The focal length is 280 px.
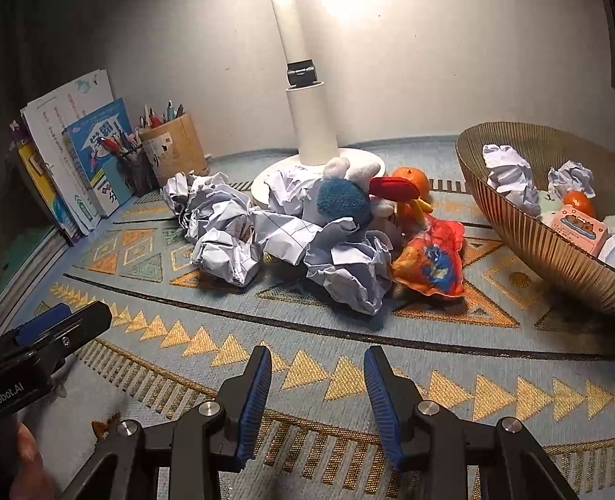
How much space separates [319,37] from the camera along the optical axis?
0.302m

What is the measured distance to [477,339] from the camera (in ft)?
0.471

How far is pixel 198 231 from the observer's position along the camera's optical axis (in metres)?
0.237

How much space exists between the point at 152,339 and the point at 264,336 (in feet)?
0.323

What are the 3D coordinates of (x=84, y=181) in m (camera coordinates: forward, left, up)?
(0.409, 0.425, 0.145)

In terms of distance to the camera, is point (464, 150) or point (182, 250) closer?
point (464, 150)

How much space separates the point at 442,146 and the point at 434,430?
1.206 feet

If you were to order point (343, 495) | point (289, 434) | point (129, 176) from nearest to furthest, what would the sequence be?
point (343, 495) → point (289, 434) → point (129, 176)

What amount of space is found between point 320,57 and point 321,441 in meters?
0.411

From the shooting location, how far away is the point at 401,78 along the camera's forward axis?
30.5 cm

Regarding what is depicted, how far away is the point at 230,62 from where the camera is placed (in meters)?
0.360

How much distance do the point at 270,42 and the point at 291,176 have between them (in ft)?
0.870

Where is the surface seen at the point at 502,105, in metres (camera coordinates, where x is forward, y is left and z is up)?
(0.269, -0.246, 0.197)

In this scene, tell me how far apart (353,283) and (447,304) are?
0.227ft

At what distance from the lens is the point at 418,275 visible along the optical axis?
0.540ft

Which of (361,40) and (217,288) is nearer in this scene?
(217,288)

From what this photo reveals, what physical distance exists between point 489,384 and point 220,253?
0.202m

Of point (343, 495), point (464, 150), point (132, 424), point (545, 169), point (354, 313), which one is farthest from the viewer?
point (545, 169)

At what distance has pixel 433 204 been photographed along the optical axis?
0.261m

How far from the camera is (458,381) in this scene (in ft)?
0.416

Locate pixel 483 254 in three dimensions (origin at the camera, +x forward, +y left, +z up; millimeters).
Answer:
(196, -140, 0)

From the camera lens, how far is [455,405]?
0.383 feet

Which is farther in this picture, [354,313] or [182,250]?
[182,250]
